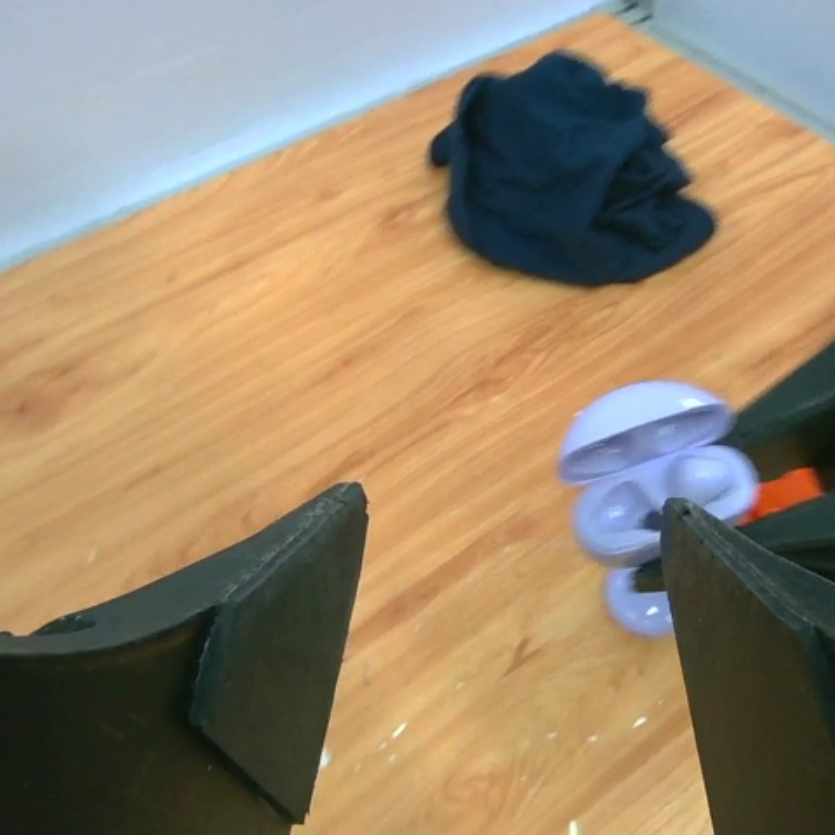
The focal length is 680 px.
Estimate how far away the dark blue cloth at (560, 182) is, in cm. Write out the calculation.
Physical size: about 16.9 cm
Edges: (503, 77), (615, 282)
Size in the image = sqrt((615 - 503)^2 + (282 - 77)^2) = 234 px
Depth = focal length * physical size / size in the image = 680 * 16.9 / 234 = 49.1 cm
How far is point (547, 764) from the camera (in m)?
0.341
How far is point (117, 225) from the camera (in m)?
0.575
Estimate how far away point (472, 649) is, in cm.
37.4
